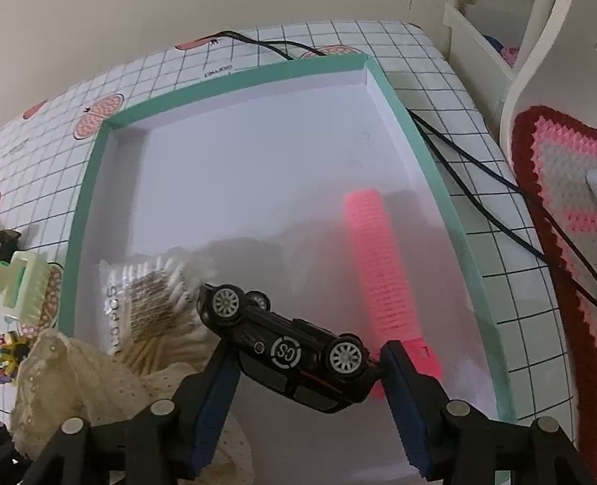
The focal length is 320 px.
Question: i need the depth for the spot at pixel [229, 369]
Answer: Approximately 102 millimeters.

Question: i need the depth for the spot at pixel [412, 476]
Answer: Approximately 120 millimeters.

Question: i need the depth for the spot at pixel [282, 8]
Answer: Approximately 361 millimeters.

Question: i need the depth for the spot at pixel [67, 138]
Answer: Approximately 278 millimeters.

